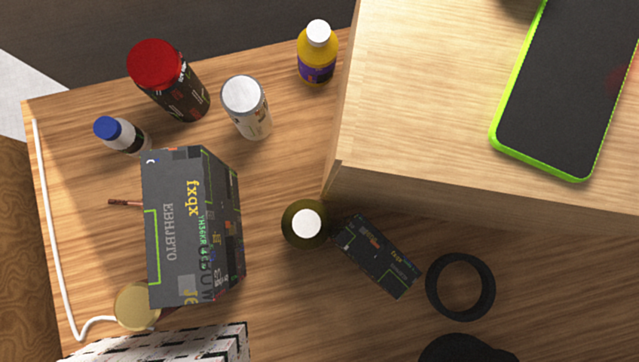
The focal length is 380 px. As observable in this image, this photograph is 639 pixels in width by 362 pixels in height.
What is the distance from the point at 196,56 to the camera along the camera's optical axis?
0.752 m

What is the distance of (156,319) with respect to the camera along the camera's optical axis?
42.3 cm

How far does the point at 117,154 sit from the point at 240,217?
0.210 m

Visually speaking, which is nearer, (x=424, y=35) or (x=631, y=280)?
(x=424, y=35)

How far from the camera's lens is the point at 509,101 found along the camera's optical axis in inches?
10.51

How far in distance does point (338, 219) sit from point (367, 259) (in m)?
0.179

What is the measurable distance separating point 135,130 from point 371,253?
0.362 m

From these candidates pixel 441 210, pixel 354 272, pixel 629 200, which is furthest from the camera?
pixel 354 272

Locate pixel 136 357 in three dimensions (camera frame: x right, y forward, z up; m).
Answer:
(-0.205, 0.430, -0.198)

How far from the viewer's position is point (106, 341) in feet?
1.713

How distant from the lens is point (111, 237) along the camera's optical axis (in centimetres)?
56.0

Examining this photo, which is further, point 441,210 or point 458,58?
point 441,210

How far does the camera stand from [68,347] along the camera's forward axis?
53.9 centimetres

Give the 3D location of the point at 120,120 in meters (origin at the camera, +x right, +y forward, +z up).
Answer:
(-0.263, 0.507, 0.080)

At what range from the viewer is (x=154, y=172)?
375 mm

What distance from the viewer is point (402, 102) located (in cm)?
27.3

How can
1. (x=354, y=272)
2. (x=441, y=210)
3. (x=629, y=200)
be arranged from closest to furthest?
(x=629, y=200) → (x=441, y=210) → (x=354, y=272)

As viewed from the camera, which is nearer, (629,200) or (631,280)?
(629,200)

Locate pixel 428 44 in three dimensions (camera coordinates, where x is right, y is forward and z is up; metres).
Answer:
(0.079, 0.279, 0.100)

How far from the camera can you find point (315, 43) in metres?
0.486

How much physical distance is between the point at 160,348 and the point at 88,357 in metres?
0.084

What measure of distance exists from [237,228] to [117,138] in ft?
0.639

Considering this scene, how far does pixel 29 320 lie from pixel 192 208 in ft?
1.710
